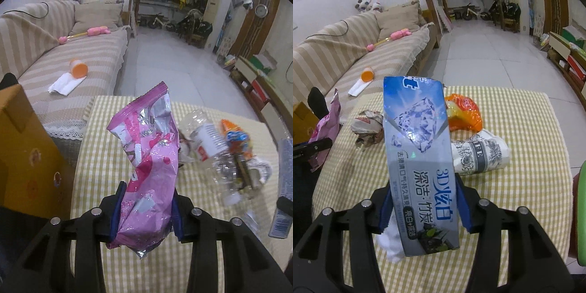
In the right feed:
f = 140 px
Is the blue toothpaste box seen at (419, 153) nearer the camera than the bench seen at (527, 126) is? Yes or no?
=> Yes.
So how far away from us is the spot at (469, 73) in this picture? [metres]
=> It's about 1.089 metres away.
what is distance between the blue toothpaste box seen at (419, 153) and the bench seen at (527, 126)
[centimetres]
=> Approximately 23.2 centimetres.
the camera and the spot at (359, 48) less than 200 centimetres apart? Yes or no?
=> Yes.
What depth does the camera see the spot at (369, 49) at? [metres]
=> Its depth is about 0.937 metres.
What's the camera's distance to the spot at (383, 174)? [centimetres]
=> Looks like 22.8 centimetres.
